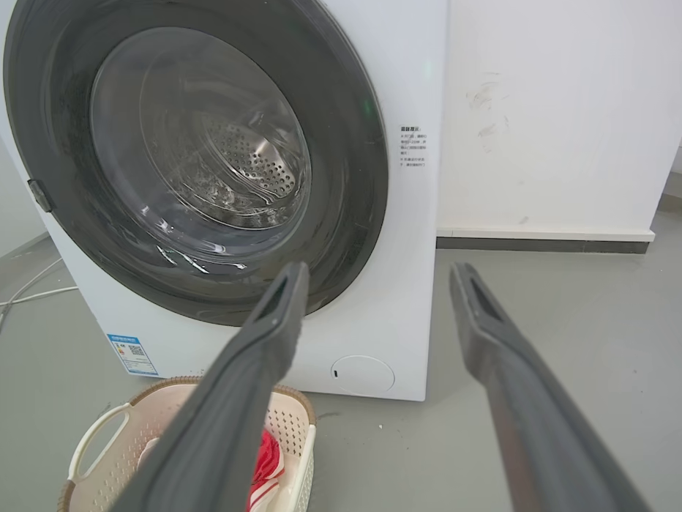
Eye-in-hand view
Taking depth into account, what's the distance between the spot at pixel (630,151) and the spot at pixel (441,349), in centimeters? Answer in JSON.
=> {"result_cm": 72.1}
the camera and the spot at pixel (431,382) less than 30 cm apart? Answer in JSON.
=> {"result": false}
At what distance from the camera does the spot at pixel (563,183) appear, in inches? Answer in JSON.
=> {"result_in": 37.8}
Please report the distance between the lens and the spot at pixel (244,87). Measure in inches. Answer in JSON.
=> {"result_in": 17.8}
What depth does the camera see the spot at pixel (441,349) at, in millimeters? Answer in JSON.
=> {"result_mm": 804}
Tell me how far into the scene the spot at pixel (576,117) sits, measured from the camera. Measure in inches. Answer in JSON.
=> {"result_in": 34.1}
